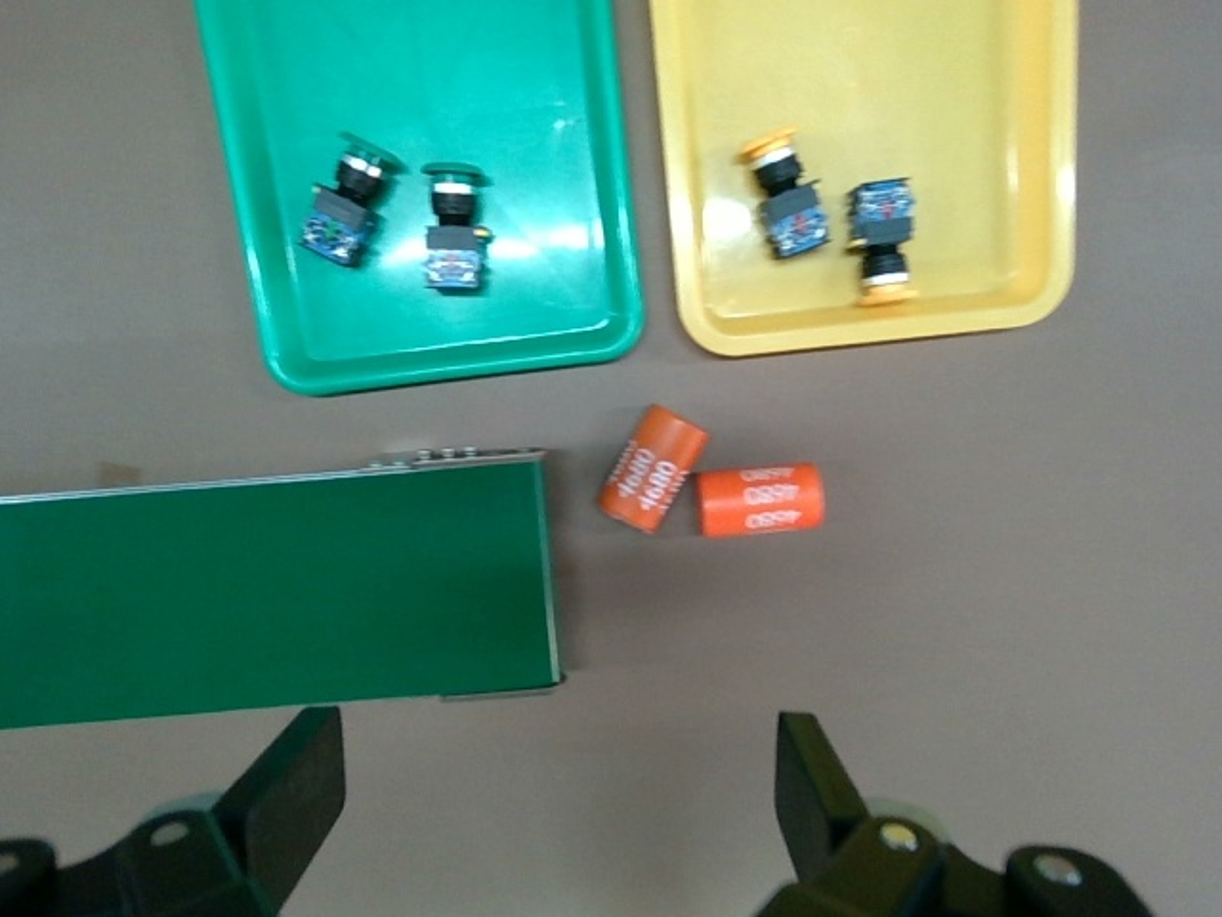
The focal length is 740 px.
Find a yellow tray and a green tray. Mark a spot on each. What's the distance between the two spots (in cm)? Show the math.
Yellow tray: pixel (944, 94), depth ~ 49.1 cm
Green tray: pixel (503, 86), depth ~ 48.2 cm
Gap across the image ~ 29.4 cm
Depth gap = 49.1 - 48.2 = 0.9 cm
Total distance = sqrt(gap across the image**2 + depth gap**2) = sqrt(29.4**2 + 0.9**2) = 29.4 cm
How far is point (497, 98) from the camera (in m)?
0.483
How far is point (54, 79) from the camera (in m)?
0.473
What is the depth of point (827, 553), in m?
0.547
